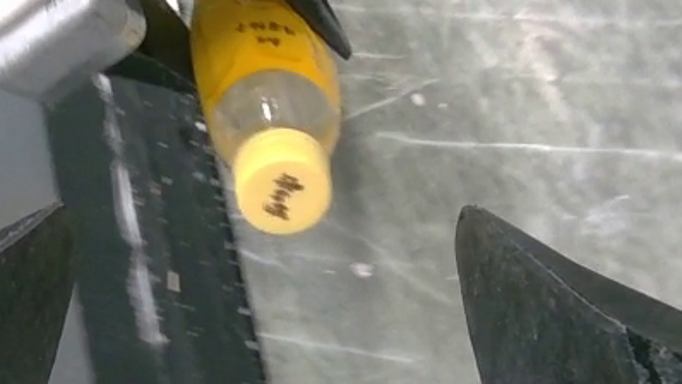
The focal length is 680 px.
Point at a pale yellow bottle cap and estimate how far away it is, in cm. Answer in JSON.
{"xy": [281, 167], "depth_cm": 19.8}
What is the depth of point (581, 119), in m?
0.38
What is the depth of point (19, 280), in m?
0.12
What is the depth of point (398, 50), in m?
0.41
